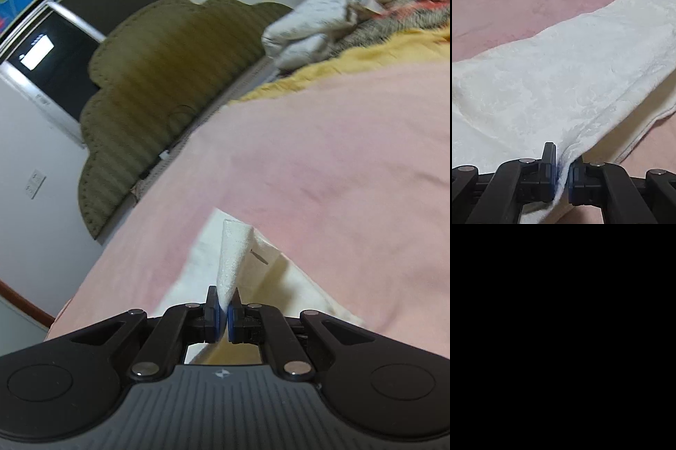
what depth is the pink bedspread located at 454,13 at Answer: Around 47.9 centimeters.
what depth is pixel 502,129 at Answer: Around 21.0 centimeters.
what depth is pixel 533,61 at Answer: Around 26.6 centimeters.
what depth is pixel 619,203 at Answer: Around 7.7 centimeters.
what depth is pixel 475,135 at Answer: Around 20.2 centimeters.
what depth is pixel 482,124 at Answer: Around 21.6 centimeters.
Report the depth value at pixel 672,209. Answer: About 7.4 centimeters from the camera.
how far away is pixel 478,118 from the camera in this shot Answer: It's 22.0 centimeters away.
